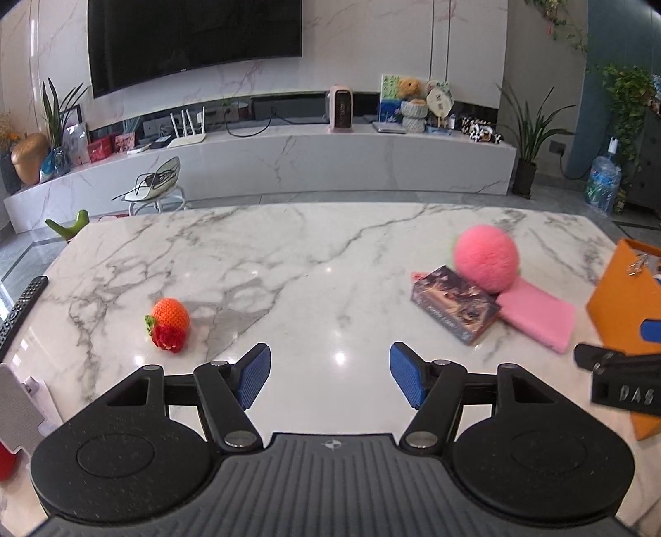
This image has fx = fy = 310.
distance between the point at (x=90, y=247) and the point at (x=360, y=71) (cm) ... 154.6
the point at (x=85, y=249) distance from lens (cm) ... 43.8
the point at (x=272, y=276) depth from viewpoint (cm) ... 38.1
